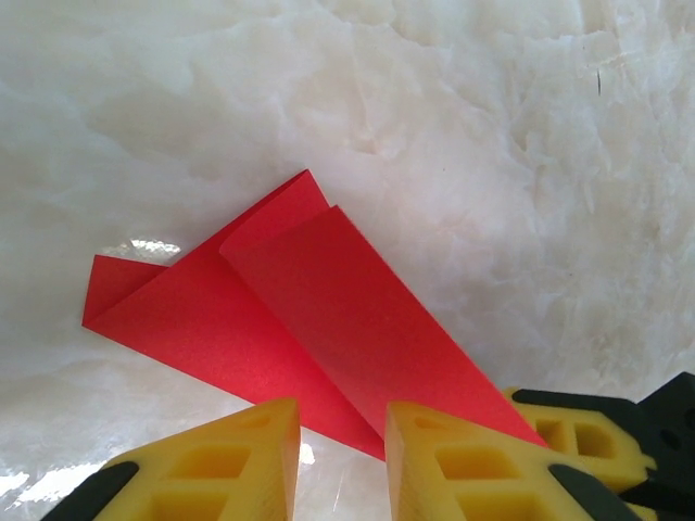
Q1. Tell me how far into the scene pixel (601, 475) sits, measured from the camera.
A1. 11.0 centimetres

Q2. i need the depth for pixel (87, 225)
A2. 10.5 centimetres

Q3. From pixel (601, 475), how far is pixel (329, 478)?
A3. 8.8 centimetres

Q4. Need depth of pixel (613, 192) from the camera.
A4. 24.1 centimetres

